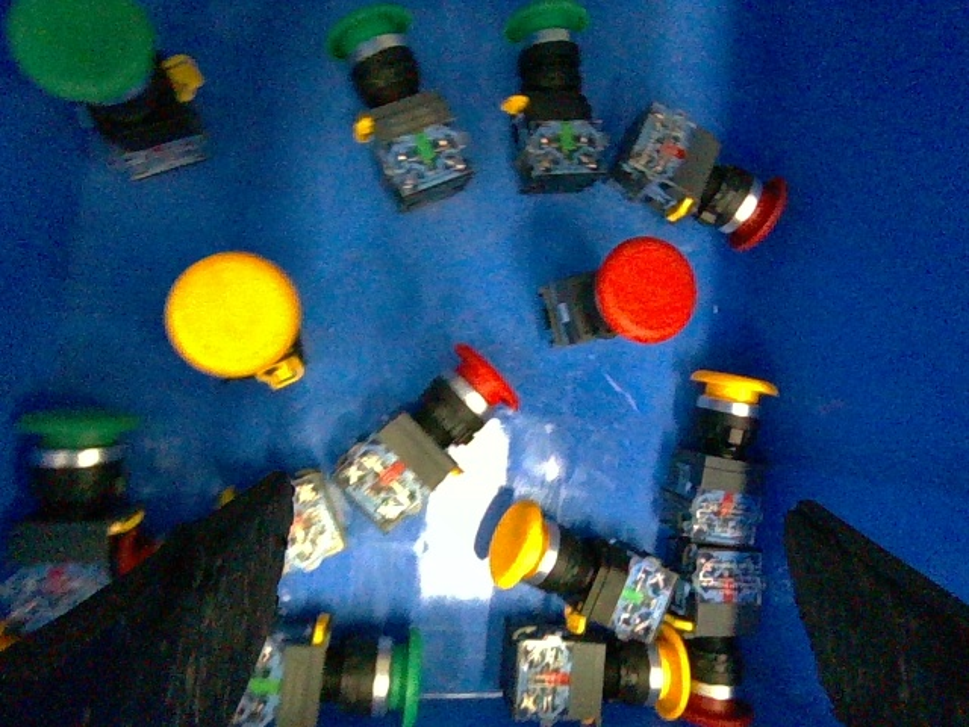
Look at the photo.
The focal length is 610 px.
range to the red button seen at (644,280) = 8.5 inches.
claw tip to the yellow button seen at (233,303) distance = 5.0 inches.
lateral move to align with the red button seen at (644,280) = Right 1.9 inches.
